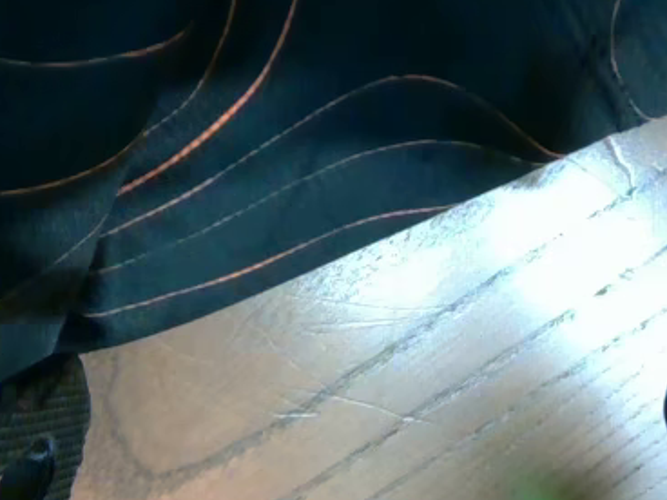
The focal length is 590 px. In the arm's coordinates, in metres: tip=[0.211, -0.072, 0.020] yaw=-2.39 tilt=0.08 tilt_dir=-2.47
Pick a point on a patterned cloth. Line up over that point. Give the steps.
Patterned cloth: pixel (171, 69)
Where the gripper would land: (360, 277)
Gap right in the picture ≈ -0.029 m
Gap up in the picture ≈ 0.051 m
Picture right, in the arm's axes = (cos(yaw), sin(yaw)) = (cos(-2.39), sin(-2.39)) = (-0.731, -0.683)
Picture up, in the arm's axes = (-sin(yaw), cos(yaw)) = (0.683, -0.731)
Move = gap right × picture right + gap up × picture up = -0.029 × (-0.731, -0.683) + 0.051 × (0.683, -0.731) = (0.056, -0.017) m
Goal = tip + move = (0.211, -0.072) + (0.056, -0.017) = (0.267, -0.089) m
Length of the move = √(0.056² + (-0.017)²) = 0.059 m
Already lined up (within 0.02 m)? 0.059 ≥ 0.02, so no
